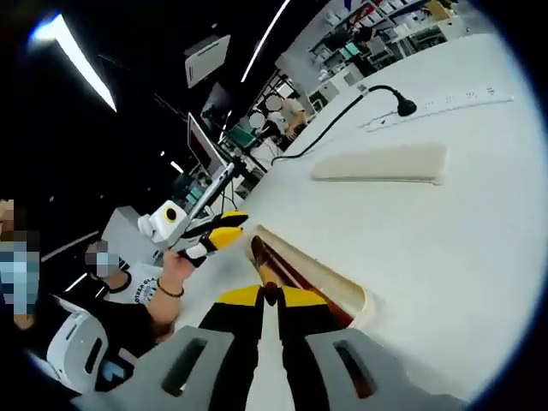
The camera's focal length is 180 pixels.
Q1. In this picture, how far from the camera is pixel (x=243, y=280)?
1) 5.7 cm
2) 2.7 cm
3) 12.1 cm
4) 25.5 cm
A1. 4

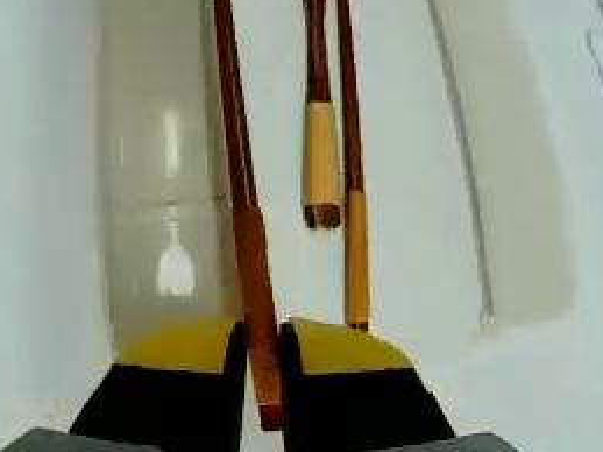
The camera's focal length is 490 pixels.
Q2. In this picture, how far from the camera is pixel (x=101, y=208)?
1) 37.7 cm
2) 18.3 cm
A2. 2

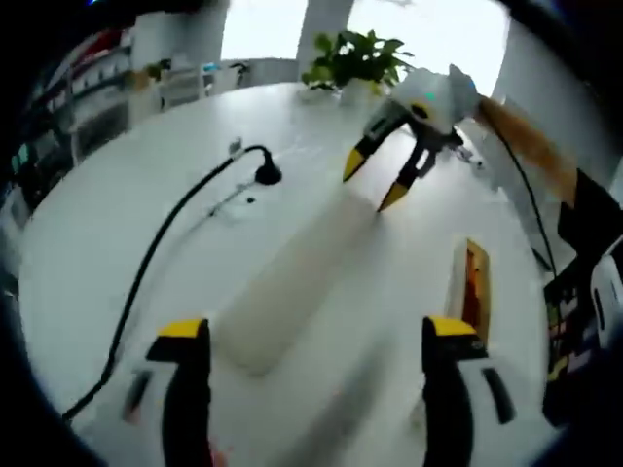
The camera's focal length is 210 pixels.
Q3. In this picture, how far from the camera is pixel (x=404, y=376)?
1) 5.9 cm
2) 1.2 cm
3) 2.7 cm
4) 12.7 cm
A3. 4

